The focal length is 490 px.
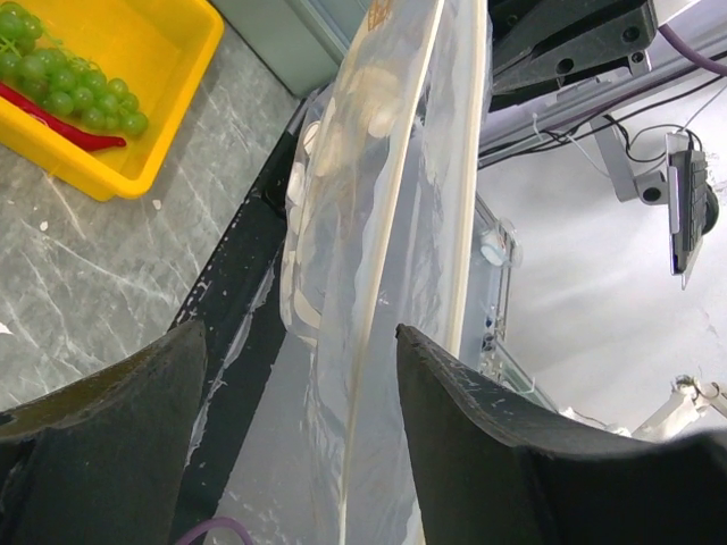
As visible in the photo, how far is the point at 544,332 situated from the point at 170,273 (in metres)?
1.156

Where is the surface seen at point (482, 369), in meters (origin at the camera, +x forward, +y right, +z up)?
(0.860, 0.201, -0.166)

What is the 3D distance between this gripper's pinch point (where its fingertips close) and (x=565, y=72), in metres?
0.224

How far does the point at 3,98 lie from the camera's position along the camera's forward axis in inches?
13.49

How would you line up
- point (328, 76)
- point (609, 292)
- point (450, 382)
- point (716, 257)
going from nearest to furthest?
point (450, 382), point (328, 76), point (716, 257), point (609, 292)

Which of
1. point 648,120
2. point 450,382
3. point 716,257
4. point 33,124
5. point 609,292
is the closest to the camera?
point 450,382

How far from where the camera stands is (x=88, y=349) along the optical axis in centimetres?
37.3

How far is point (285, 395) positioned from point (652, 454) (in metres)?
0.496

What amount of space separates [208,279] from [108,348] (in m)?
0.120

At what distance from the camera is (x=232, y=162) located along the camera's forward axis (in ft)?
1.778

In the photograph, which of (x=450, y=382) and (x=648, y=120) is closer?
(x=450, y=382)

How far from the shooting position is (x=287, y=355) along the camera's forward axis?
0.529 metres

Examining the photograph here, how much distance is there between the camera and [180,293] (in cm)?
45.0

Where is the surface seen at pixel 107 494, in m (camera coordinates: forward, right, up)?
(0.076, -0.042, -0.036)

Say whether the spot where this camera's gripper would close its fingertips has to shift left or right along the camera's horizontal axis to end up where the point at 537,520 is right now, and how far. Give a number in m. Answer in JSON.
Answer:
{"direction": "right", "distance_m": 0.040}

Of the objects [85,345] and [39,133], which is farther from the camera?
[85,345]

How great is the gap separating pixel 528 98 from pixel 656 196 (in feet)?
2.013

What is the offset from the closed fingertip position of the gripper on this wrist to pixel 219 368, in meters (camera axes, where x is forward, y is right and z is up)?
(0.311, -0.118, -0.074)

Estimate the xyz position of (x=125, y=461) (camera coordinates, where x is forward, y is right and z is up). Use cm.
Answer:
(8.3, -4.2, -3.4)

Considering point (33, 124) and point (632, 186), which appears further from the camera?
point (632, 186)

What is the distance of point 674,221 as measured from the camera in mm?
631

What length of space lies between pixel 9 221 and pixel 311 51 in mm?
388

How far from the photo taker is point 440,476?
0.309 ft

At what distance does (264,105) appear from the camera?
607 millimetres

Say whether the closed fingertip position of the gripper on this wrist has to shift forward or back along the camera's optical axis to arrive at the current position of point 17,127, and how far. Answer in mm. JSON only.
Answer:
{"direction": "forward", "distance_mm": 174}

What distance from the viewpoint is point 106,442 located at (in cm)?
7.6

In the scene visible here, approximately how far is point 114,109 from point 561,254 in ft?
3.321
